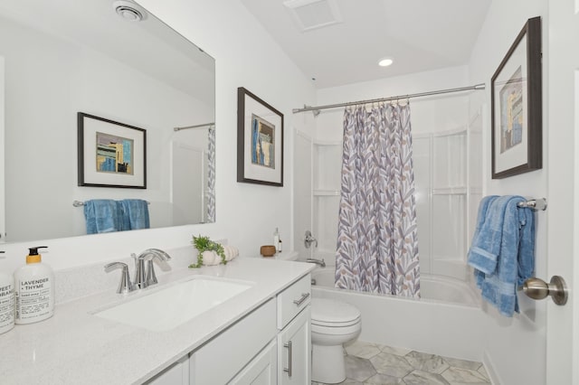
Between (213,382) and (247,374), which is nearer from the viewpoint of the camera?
(213,382)

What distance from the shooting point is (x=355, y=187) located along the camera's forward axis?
2.60m

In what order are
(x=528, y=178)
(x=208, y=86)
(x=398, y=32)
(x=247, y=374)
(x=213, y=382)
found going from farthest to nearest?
(x=398, y=32), (x=208, y=86), (x=528, y=178), (x=247, y=374), (x=213, y=382)

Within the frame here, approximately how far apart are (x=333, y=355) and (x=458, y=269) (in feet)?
5.55

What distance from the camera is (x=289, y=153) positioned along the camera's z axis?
262 cm

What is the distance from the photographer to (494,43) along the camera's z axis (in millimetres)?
1854

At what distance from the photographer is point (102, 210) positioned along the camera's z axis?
1062mm

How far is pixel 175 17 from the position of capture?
1.39 metres

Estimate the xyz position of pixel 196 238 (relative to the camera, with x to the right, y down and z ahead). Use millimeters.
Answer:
(-467, 230, 1470)

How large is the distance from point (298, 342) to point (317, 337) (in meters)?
0.50

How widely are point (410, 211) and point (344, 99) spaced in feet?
4.99

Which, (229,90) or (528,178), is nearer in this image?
(528,178)

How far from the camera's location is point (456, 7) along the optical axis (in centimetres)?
192

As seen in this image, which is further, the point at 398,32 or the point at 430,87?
the point at 430,87

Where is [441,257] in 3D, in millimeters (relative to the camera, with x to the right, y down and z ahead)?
(1544, 655, 2955)

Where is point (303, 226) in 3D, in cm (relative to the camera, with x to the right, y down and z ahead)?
(14, 34, 291)

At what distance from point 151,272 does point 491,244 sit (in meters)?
1.48

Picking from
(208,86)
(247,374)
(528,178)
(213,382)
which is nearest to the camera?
(213,382)

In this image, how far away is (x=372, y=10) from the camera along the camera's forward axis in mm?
1959

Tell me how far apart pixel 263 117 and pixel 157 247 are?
1.21 metres

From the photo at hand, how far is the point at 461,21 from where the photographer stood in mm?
2068

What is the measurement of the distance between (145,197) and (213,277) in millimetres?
444

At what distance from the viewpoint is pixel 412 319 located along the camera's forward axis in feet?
7.11
